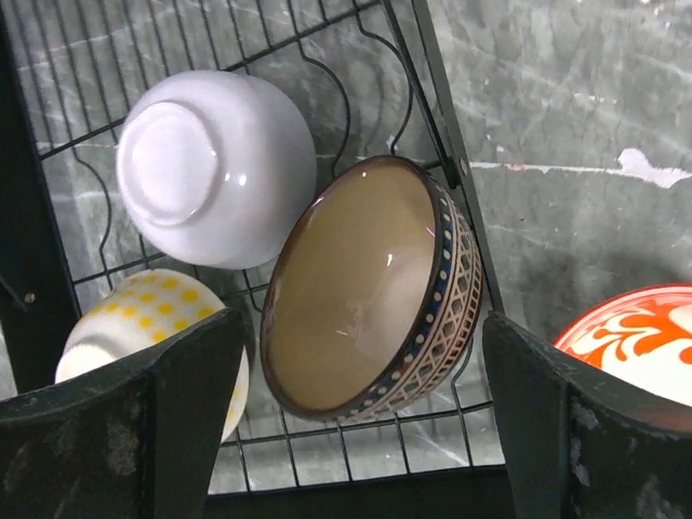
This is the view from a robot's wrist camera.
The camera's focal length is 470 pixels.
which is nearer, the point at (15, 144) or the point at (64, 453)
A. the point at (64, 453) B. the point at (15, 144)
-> A. the point at (64, 453)
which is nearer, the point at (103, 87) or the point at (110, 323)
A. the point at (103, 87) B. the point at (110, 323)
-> B. the point at (110, 323)
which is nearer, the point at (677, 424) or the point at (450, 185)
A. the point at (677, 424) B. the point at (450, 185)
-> A. the point at (677, 424)
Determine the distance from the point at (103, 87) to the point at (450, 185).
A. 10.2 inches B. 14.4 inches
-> A. 10.2 inches
